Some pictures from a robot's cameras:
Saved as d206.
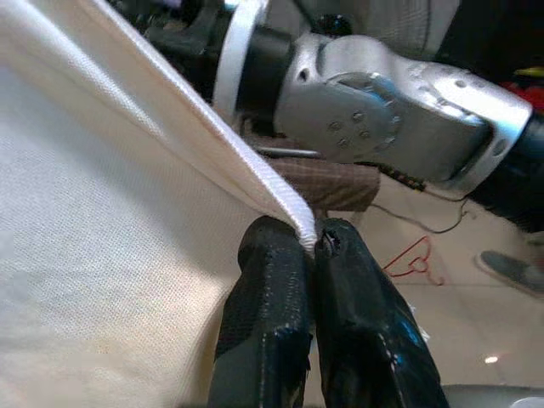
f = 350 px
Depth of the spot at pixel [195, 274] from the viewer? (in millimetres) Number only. 107
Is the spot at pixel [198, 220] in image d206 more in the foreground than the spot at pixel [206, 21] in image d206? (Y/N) Y.
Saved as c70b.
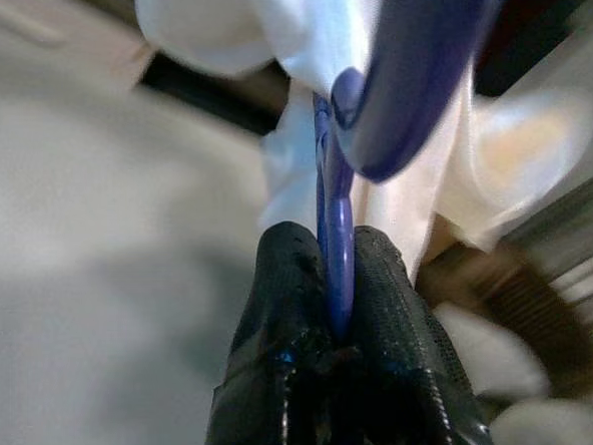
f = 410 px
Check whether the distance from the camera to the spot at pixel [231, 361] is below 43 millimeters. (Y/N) N.
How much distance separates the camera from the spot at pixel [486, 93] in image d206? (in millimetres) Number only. 173
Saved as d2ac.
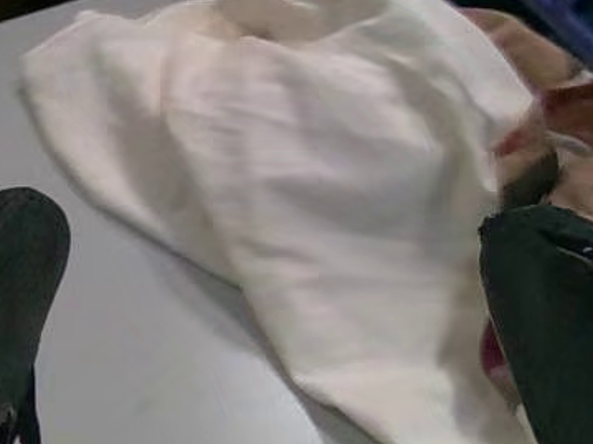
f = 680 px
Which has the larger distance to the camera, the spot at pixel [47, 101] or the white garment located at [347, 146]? spot at pixel [47, 101]
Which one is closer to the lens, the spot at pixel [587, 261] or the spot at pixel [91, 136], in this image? spot at pixel [587, 261]
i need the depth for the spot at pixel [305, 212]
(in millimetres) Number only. 305
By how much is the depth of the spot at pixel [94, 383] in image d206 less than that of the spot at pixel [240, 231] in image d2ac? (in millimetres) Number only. 189
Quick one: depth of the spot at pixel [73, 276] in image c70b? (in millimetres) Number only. 289
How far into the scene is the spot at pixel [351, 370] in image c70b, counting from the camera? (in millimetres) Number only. 59
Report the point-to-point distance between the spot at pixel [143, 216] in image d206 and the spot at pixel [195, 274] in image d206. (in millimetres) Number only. 25
